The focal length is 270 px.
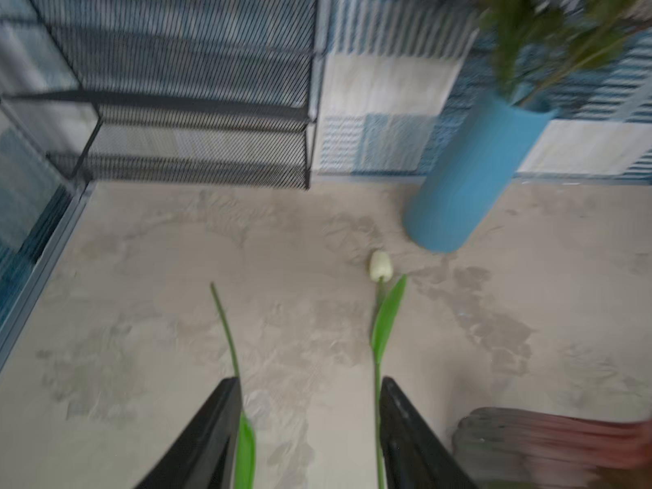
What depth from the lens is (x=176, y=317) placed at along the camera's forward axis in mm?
342

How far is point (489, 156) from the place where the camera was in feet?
1.042

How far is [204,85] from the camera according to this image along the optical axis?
387 millimetres

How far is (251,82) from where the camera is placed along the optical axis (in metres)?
0.388

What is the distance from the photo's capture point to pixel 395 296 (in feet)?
1.250

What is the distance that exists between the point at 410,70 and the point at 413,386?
0.415m

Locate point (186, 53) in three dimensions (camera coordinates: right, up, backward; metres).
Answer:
(-0.192, 0.245, -0.354)

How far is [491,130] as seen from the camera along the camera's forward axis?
303 millimetres

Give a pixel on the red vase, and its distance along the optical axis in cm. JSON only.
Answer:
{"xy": [558, 440], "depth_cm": 21.0}

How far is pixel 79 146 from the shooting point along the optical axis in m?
0.433

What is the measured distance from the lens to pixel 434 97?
0.458m

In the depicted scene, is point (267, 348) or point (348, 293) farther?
point (348, 293)

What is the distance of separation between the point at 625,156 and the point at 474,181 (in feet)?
1.674

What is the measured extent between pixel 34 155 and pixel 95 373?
1.126 feet

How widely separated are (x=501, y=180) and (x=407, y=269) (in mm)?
163

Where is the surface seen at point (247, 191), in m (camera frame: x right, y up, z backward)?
(-0.141, 0.088, -0.472)

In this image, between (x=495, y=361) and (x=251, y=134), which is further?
(x=251, y=134)

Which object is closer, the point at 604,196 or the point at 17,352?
the point at 17,352
